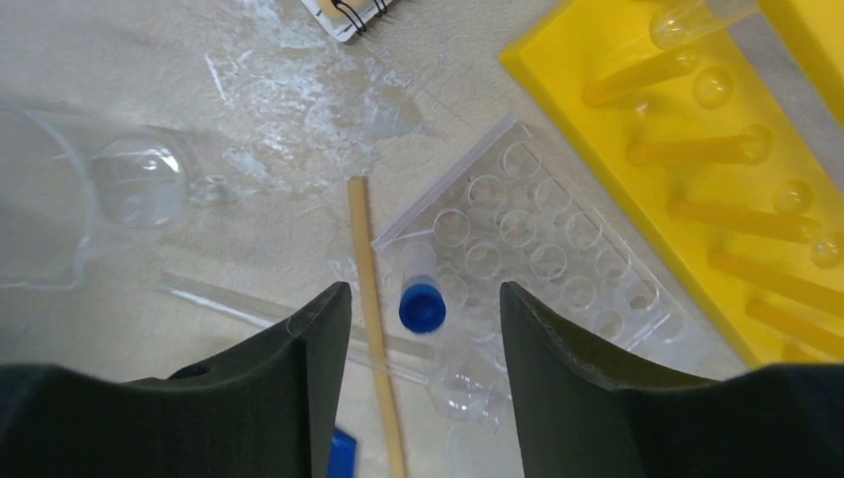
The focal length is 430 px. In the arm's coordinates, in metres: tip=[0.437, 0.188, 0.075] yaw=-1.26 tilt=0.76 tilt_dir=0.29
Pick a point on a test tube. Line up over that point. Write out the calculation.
Test tube: at (420, 306)
Spot straight below the gripper: (425, 290)
Error right in the image ≈ -0.003 m
Error up in the image ≈ 0.002 m
Image right, in the arm's axes = (cos(yaw), sin(yaw)) = (cos(-1.26), sin(-1.26)) = (0.306, -0.952)
Image up, in the arm's axes = (-sin(yaw), cos(yaw)) = (0.952, 0.306)
Move = error right × image right + error up × image up = -0.003 × (0.306, -0.952) + 0.002 × (0.952, 0.306) = (0.001, 0.003) m
Goal = tip + move = (0.437, 0.188) + (0.001, 0.003) = (0.438, 0.191) m
Distance to move = √(0.001² + 0.003²) = 0.003 m
Lined up before the move (within 0.02 m)? 0.003 < 0.02, so yes
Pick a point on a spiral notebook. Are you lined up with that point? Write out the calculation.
Spiral notebook: at (343, 25)
Spot straight below the gripper: (425, 290)
Error right in the image ≈ -0.034 m
Error up in the image ≈ 0.102 m
Image right, in the arm's axes = (cos(yaw), sin(yaw)) = (cos(-1.26), sin(-1.26)) = (0.306, -0.952)
Image up, in the arm's axes = (-sin(yaw), cos(yaw)) = (0.952, 0.306)
Move = error right × image right + error up × image up = -0.034 × (0.306, -0.952) + 0.102 × (0.952, 0.306) = (0.087, 0.064) m
Goal = tip + move = (0.437, 0.188) + (0.087, 0.064) = (0.524, 0.252) m
Distance to move = √(0.087² + 0.064²) = 0.108 m
Lined up (within 0.02 m)? 0.108 ≥ 0.02, so no
